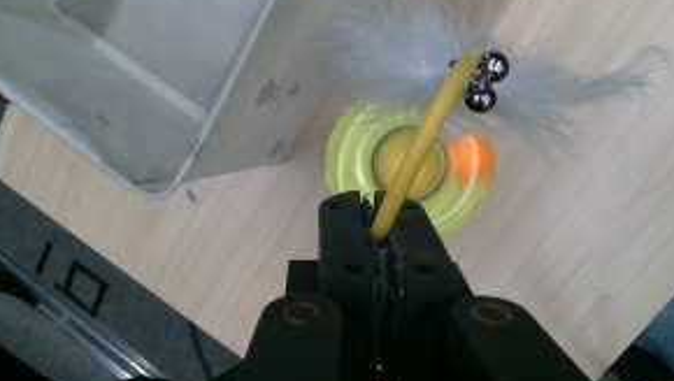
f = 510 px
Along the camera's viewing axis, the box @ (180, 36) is 45.3 centimeters out.
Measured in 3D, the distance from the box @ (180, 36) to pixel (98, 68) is 7.8 centimeters.
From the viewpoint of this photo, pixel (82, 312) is 130.3 centimeters away.
